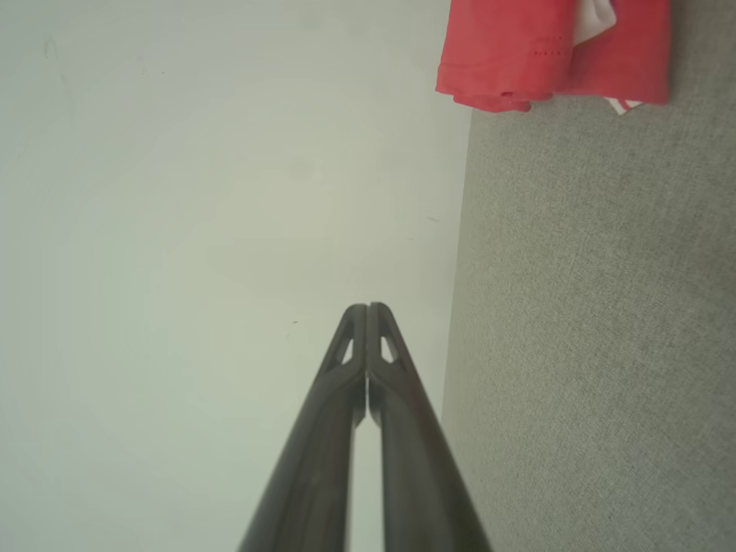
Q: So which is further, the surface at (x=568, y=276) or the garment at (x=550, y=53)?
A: the surface at (x=568, y=276)
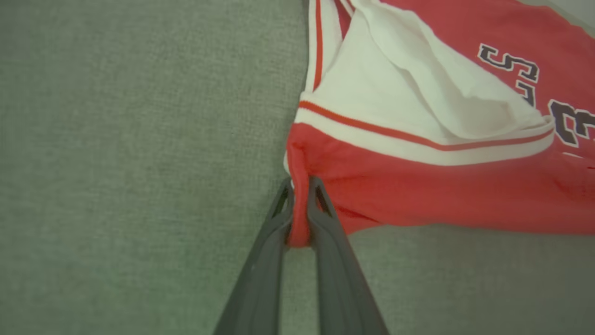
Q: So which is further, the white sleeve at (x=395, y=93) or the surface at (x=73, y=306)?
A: the white sleeve at (x=395, y=93)
